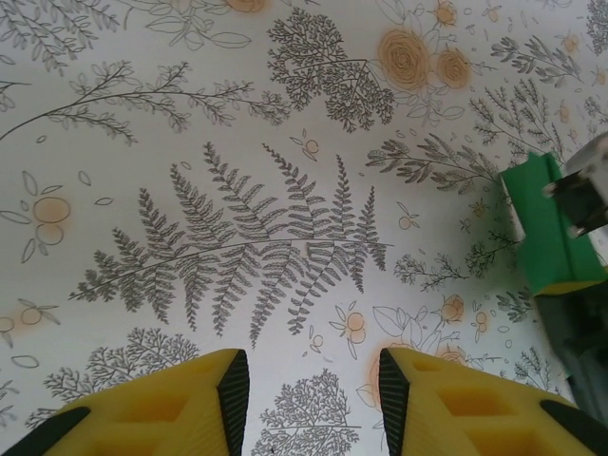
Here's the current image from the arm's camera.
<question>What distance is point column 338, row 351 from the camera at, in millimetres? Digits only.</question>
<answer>202</answer>
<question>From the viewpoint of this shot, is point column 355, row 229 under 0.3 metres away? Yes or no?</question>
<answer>yes</answer>
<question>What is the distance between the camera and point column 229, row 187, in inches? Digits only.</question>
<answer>7.2</answer>
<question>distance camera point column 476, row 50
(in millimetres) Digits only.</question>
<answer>262</answer>
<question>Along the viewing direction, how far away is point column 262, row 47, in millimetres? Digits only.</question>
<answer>196</answer>
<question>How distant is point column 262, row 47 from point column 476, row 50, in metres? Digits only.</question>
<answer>0.162</answer>
